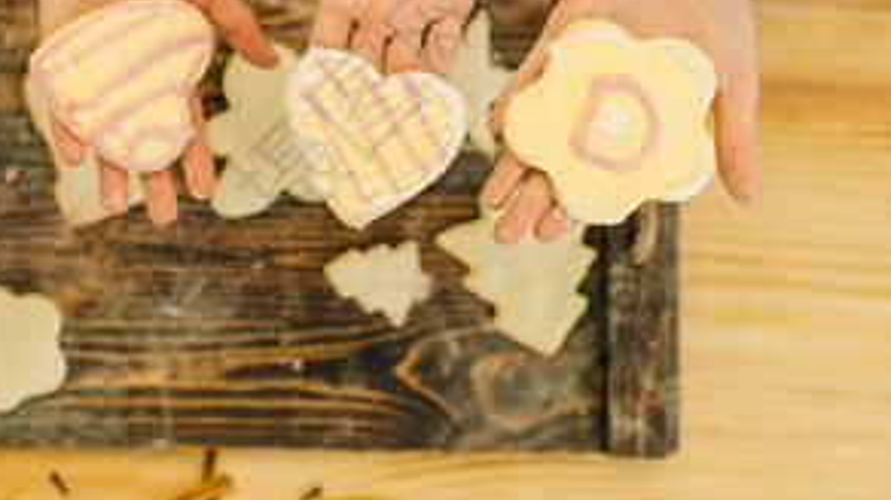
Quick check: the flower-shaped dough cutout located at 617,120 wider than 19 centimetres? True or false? False
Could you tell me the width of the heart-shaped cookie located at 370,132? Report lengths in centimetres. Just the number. 7.6
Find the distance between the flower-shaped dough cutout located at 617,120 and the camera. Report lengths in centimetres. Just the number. 79.3
